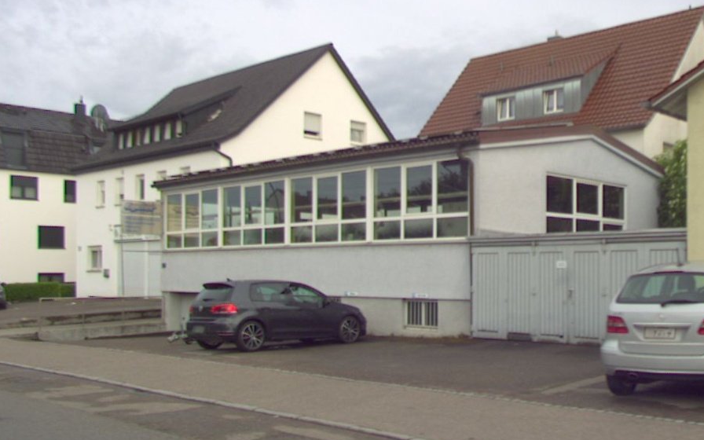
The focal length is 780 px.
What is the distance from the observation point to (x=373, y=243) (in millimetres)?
19667

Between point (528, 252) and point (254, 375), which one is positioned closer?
point (254, 375)

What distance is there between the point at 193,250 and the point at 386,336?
11.0 metres

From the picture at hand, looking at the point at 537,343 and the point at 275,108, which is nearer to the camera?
the point at 537,343

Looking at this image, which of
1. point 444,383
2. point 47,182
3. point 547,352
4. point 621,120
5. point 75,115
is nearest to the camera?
point 444,383

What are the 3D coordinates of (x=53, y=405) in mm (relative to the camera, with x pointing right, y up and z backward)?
(-3899, -2427, -11093)

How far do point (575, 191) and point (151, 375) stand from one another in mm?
13974

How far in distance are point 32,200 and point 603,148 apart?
4574 centimetres

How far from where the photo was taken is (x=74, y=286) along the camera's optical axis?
1782 inches

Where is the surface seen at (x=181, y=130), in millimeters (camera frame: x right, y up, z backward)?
(-8021, 4131, -40046)

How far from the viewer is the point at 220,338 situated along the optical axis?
16.2 m

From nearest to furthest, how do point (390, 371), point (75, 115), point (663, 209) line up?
point (390, 371), point (663, 209), point (75, 115)

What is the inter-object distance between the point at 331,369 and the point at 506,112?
21610mm

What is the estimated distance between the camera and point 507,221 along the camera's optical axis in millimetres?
17673

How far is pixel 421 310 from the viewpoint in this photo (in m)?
18.4

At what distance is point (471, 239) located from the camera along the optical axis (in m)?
16.7

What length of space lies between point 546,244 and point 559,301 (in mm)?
1139

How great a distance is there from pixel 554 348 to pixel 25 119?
48.0 metres

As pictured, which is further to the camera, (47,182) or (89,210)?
(47,182)

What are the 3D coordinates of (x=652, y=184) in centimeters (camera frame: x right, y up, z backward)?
(894, 106, -2235)

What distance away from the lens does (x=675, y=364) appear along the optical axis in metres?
8.07

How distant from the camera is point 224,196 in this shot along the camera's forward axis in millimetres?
25044

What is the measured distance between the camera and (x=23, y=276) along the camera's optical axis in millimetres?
49771
